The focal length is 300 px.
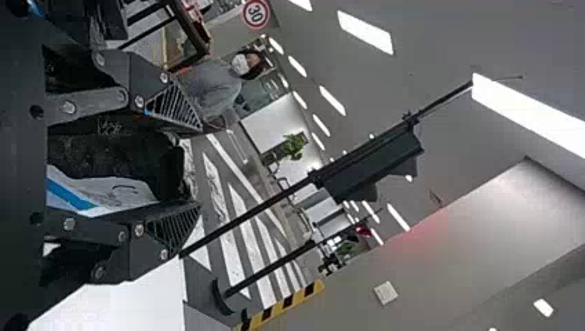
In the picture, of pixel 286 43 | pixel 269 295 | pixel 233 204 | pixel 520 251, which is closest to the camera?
pixel 520 251

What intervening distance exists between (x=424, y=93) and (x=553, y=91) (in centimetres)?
153.5

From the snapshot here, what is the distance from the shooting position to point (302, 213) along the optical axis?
400.62 inches

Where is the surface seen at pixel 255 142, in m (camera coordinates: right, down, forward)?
(-1.088, -0.564, 7.922)

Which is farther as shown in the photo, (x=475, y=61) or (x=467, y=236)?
(x=475, y=61)

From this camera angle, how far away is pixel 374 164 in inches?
80.09

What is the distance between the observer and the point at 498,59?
218.3 cm

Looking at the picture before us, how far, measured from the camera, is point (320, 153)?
825.3 cm

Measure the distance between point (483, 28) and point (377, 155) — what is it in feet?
4.105

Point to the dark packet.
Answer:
(131,156)

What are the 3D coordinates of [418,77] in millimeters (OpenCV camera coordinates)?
(1362, -967, 3344)

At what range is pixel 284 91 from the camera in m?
7.825

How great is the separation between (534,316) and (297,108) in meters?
6.176

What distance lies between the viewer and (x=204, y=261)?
257.5 cm

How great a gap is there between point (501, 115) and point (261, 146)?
612.3 cm

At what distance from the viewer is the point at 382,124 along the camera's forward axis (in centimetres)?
500.8

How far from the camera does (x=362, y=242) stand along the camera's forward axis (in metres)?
8.644

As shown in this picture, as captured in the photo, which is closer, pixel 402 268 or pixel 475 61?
pixel 402 268
